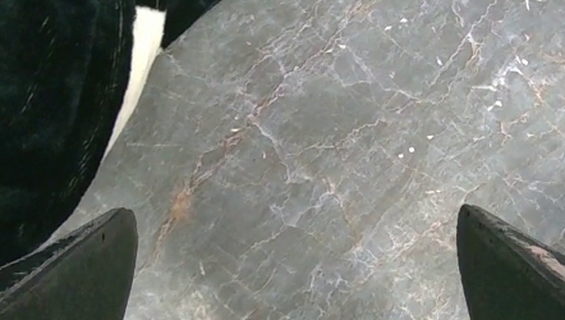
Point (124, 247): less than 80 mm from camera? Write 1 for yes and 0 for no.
0

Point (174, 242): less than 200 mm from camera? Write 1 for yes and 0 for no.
0

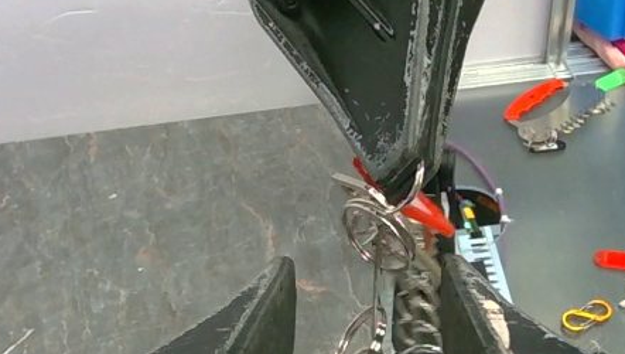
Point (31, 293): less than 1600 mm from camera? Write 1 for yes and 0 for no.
1

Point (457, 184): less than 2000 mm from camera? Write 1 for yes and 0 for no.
1

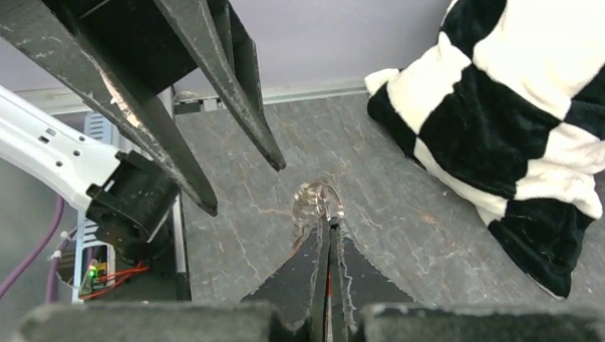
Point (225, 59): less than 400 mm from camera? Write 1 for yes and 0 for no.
1

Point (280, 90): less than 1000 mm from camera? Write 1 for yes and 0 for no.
1

